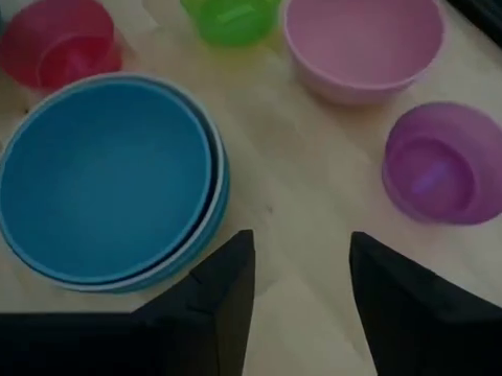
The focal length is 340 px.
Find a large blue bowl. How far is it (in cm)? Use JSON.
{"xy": [104, 172], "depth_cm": 29.5}
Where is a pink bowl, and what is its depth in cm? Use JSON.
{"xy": [364, 42], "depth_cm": 37.4}
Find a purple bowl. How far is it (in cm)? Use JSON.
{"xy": [450, 167], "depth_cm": 34.6}
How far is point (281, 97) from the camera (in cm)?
37.7
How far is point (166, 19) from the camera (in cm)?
41.4
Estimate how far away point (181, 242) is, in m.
0.24
